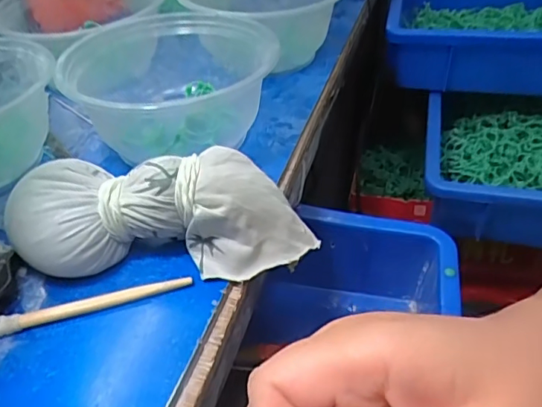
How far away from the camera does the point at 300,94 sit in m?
0.396

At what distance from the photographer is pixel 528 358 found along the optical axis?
0.159 metres

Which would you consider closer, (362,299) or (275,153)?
(275,153)

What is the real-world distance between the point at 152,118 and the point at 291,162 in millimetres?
91

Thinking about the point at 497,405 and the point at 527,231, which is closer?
the point at 497,405

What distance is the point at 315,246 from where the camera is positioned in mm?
271

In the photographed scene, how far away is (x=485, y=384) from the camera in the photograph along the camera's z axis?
0.486ft

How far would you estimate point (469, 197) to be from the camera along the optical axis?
49.1 cm

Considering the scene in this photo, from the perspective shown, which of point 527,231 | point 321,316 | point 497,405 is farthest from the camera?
point 527,231

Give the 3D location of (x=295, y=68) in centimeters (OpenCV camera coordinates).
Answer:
(2.0, -11.0, 42.5)

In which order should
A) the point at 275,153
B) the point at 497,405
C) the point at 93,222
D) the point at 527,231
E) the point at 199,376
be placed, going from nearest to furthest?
the point at 497,405, the point at 199,376, the point at 93,222, the point at 275,153, the point at 527,231

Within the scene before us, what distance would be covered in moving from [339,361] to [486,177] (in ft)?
1.496

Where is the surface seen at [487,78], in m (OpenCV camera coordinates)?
(0.240, -0.139, 0.586)

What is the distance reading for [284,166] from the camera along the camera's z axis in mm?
327

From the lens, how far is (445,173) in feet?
1.918

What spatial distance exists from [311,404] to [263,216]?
0.371ft

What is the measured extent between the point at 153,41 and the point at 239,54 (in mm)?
64

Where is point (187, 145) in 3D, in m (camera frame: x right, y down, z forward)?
(-0.054, -0.037, 0.332)

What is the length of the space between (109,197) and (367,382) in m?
0.150

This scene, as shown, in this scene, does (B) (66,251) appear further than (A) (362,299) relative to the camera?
No

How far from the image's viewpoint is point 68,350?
22.6 cm

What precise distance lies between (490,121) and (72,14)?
0.487 meters

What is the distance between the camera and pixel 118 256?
0.260 metres
